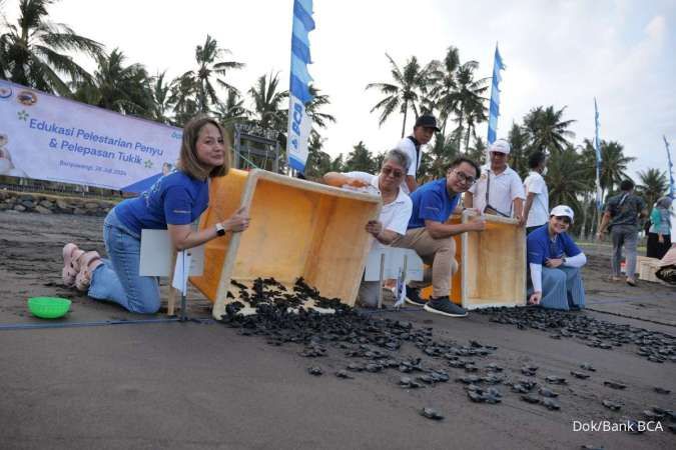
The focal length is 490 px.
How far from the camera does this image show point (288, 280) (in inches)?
178

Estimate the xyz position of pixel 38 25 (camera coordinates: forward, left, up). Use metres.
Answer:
(19.12, 11.75, 7.84)

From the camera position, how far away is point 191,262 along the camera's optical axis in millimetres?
3232

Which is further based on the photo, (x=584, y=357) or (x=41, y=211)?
(x=41, y=211)

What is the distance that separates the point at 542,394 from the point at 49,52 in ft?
73.3

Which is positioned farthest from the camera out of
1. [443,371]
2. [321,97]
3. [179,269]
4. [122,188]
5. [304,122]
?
[321,97]

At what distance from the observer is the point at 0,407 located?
162 cm

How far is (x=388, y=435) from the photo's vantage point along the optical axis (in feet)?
5.81

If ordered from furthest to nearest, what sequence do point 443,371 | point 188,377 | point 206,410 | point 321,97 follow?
point 321,97, point 443,371, point 188,377, point 206,410

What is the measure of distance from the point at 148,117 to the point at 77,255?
26.4 metres

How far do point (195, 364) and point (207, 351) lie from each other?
0.24 meters

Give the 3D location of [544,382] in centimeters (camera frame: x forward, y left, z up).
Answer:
(268, -113, -87)

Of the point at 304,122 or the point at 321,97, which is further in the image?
the point at 321,97

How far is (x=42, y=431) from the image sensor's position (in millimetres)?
1498

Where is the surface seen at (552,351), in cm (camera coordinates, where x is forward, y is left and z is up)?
(348, -153, -90)

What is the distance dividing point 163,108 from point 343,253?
37466mm

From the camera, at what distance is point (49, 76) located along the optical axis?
19000 millimetres

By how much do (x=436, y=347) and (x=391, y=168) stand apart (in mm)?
1589

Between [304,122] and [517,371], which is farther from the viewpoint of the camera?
[304,122]

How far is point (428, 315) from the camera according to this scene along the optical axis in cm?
441

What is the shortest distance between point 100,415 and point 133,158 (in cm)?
950

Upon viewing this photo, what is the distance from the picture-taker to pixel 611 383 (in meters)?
2.73

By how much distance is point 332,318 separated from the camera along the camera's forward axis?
365 cm
